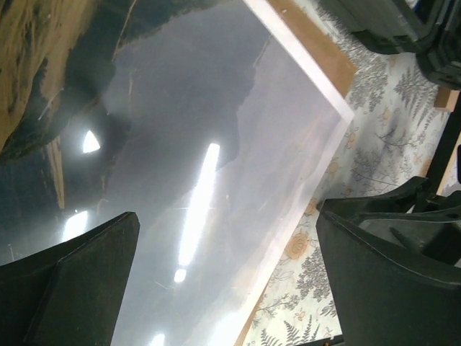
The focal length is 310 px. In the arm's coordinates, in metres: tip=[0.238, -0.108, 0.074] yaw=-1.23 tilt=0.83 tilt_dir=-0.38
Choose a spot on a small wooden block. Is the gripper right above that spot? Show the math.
Small wooden block: pixel (446, 97)
Going straight down, the gripper lands at: (173, 184)
Offset right in the picture ≈ 0.360 m
Offset up in the picture ≈ 0.049 m
Picture right, in the arm's axes = (cos(yaw), sin(yaw)) = (cos(-1.23), sin(-1.23)) = (0.334, -0.942)
Picture up, in the arm's axes = (-sin(yaw), cos(yaw)) = (0.942, 0.334)
Move = offset right * picture right + offset up * picture up = 0.360 * (0.334, -0.942) + 0.049 * (0.942, 0.334) = (0.166, -0.323) m
New position = tip + move = (0.238, -0.108) + (0.166, -0.323) = (0.404, -0.431) m
Length of the move = sqrt(0.166^2 + (-0.323)^2) = 0.363 m
Lined up (within 0.02 m)? 0.363 >= 0.02, so no
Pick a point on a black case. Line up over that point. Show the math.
Black case: pixel (394, 28)
Going straight down, the gripper lands at: (173, 184)
Offset right in the picture ≈ 0.159 m
Offset up in the picture ≈ 0.102 m
Picture right, in the arm's axes = (cos(yaw), sin(yaw)) = (cos(-1.23), sin(-1.23)) = (0.334, -0.942)
Picture up, in the arm's axes = (-sin(yaw), cos(yaw)) = (0.942, 0.334)
Move = offset right * picture right + offset up * picture up = 0.159 * (0.334, -0.942) + 0.102 * (0.942, 0.334) = (0.149, -0.116) m
New position = tip + move = (0.238, -0.108) + (0.149, -0.116) = (0.387, -0.224) m
Length of the move = sqrt(0.149^2 + (-0.116)^2) = 0.189 m
Lined up before the move (within 0.02 m)? 0.189 >= 0.02, so no
